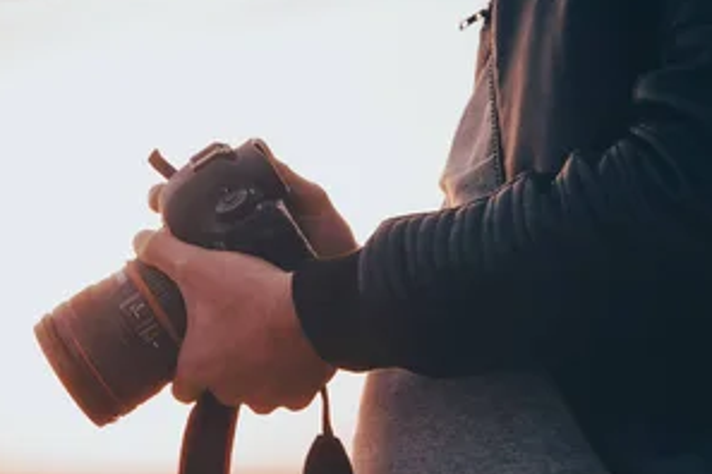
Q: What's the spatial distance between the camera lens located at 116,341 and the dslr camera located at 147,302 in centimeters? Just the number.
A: 2.8
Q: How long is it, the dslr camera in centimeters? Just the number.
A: 17.7
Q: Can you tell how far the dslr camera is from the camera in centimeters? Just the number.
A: 83.7
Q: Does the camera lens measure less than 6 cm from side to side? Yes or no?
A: No
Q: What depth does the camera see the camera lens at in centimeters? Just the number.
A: 84.2
